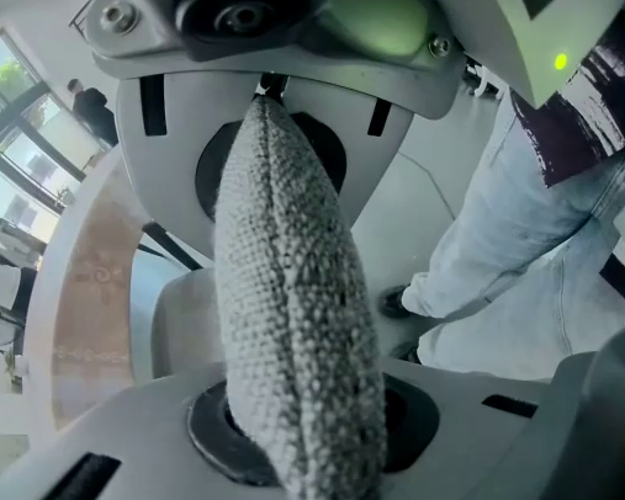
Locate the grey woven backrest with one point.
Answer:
[300,362]

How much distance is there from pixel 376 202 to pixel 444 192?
420 mm

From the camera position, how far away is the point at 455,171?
0.986 m

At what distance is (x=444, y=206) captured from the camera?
0.920 meters

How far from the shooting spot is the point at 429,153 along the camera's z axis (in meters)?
1.069

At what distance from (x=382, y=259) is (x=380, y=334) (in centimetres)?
35.9

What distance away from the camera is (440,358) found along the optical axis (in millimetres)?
502

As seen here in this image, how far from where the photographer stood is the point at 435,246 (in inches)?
33.80

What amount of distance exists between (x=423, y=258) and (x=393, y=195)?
0.393 metres

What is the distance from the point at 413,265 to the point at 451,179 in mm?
642

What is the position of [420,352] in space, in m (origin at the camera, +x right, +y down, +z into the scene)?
(0.416, 0.388, 0.600)

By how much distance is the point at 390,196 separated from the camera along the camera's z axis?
3.308 feet

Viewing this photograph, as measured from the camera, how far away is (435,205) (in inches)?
36.81

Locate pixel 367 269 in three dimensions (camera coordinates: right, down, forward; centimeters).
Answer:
(27.3, 9.3, 89.6)

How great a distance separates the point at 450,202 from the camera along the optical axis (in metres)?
0.920
